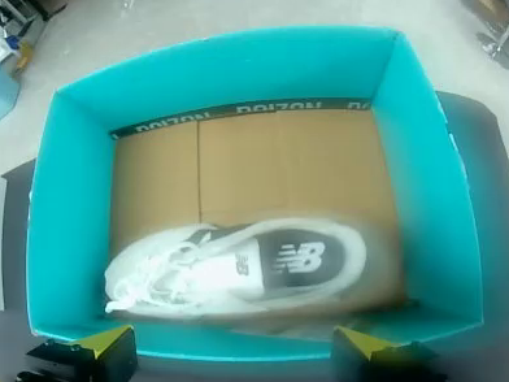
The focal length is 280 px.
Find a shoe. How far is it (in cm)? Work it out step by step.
Pixel: (195, 270)
Endpoints: (234, 227), (240, 315)
Apparent size = √((240 - 234)² + (315 - 227)²) = 88 px
Physical size ≈ 8.0 cm
Depth = focal length × physical size / apparent size = 280 × 8.0 / 88 = 25.5 cm
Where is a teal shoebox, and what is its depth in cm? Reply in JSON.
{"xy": [290, 65], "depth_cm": 26.1}
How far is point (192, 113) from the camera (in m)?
0.353
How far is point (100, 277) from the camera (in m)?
0.334
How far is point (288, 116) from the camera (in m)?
0.347
